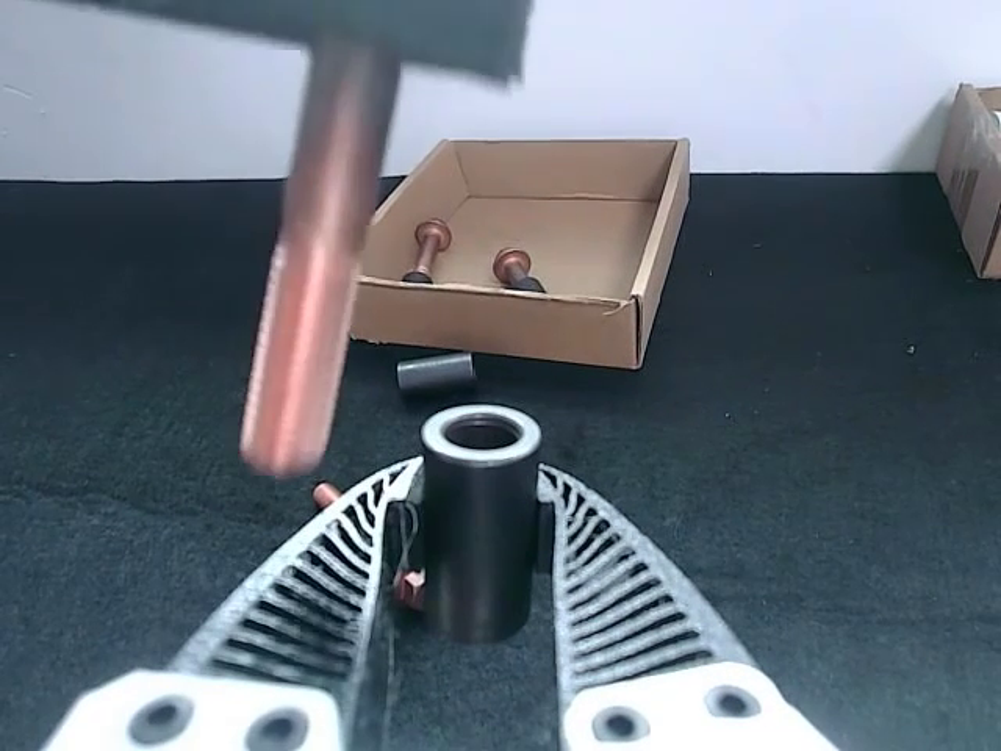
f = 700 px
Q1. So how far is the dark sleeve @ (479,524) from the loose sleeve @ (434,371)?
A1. 0.211 metres

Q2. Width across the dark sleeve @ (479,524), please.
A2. 0.020 metres

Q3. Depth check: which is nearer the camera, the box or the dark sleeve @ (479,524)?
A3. the dark sleeve

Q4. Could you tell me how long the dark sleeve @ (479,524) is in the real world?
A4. 0.041 metres

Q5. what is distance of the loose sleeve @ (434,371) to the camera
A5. 0.321 metres

